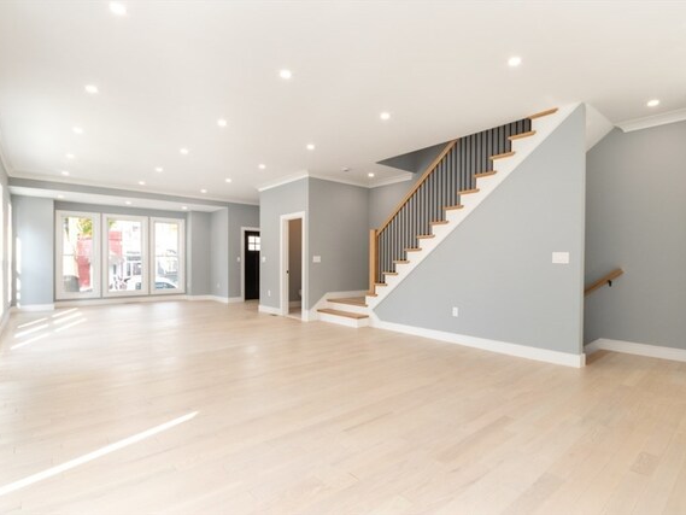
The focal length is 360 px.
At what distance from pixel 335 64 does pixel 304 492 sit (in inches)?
131

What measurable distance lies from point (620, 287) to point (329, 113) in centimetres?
443

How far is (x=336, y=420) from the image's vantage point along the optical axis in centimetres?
269

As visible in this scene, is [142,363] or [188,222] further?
[188,222]

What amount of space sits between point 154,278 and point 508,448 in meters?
11.1

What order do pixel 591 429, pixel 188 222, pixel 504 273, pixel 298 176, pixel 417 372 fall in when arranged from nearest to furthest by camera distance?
pixel 591 429
pixel 417 372
pixel 504 273
pixel 298 176
pixel 188 222

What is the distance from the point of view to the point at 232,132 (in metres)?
5.11

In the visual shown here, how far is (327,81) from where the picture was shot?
3.63 meters

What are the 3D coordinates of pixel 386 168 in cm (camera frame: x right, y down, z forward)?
(87, -176, 703)

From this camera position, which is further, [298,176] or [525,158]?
[298,176]

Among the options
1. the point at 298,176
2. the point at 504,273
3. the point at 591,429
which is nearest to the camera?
the point at 591,429

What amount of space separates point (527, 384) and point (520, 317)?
1.20 m

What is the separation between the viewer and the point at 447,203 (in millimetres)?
5927

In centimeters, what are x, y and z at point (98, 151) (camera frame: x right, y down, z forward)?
(-405, -176, 614)

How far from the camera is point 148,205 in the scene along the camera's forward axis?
33.8ft

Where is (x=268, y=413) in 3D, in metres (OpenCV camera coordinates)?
(-0.58, 1.23, 2.85)

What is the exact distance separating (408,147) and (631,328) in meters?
4.00

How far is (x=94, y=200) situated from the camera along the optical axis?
962 centimetres

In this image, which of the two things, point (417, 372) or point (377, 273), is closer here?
point (417, 372)

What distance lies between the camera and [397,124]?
475 centimetres

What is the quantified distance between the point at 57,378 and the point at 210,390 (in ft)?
5.63

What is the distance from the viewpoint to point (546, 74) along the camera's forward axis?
133 inches

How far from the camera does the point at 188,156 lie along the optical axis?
634cm
